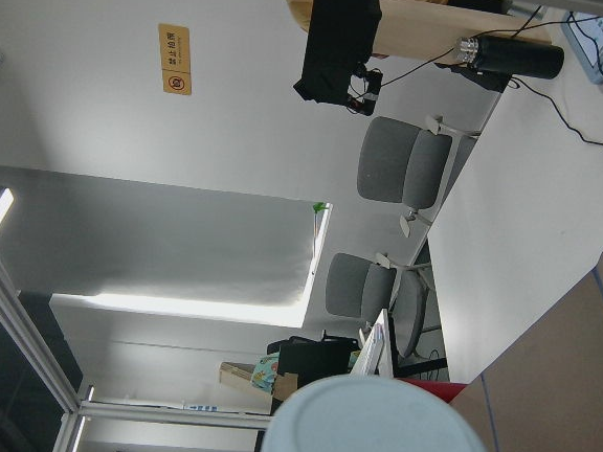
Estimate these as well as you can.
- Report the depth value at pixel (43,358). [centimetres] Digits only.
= 99.1
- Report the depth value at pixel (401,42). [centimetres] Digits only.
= 109.2
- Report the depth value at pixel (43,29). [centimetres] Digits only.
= 252.0
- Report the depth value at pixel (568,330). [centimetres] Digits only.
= 75.2
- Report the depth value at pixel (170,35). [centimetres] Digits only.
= 251.6
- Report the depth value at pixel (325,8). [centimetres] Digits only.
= 103.4
